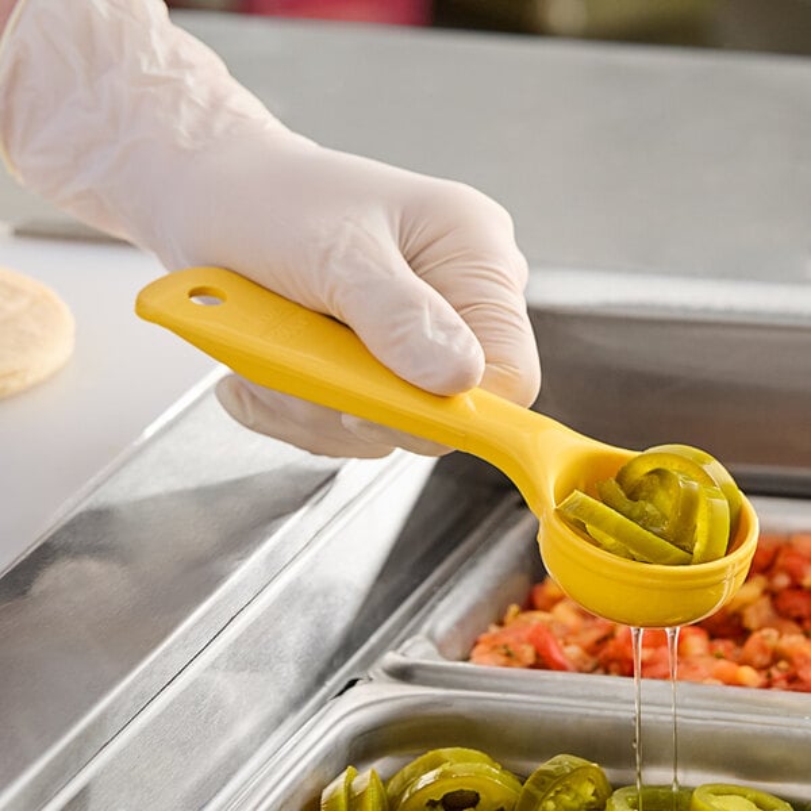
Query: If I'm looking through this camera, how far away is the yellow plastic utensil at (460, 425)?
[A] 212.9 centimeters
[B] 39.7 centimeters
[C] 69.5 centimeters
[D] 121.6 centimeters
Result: [C] 69.5 centimeters
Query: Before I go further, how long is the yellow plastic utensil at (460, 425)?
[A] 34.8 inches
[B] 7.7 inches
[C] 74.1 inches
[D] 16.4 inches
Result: [B] 7.7 inches
